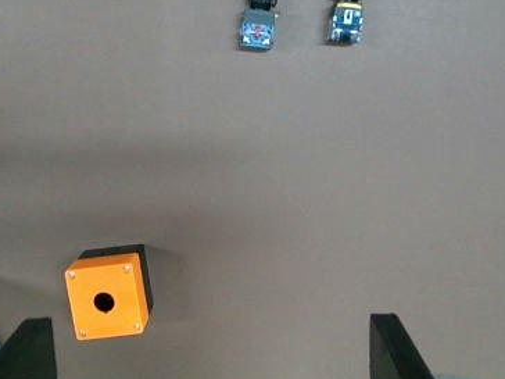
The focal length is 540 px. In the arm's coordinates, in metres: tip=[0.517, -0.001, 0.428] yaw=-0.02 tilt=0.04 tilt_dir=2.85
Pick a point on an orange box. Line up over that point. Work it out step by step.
Orange box: pixel (107, 281)
Spot straight below the gripper: (249, 142)
Error right in the image ≈ -0.146 m
Error up in the image ≈ -0.135 m
Image right, in the arm's axes = (cos(yaw), sin(yaw)) = (cos(-0.02), sin(-0.02)) = (1.000, -0.020)
Image up, in the arm's axes = (-sin(yaw), cos(yaw)) = (0.020, 1.000)
Move = error right × image right + error up × image up = -0.146 × (1.000, -0.020) + (-0.135) × (0.020, 1.000) = (-0.149, -0.132) m
Target = tip + move = (0.517, -0.001) + (-0.149, -0.132) = (0.368, -0.133) m
Distance to move = √((-0.149)² + (-0.132)²) = 0.199 m
Already lined up (within 0.02 m)? 0.199 ≥ 0.02, so no
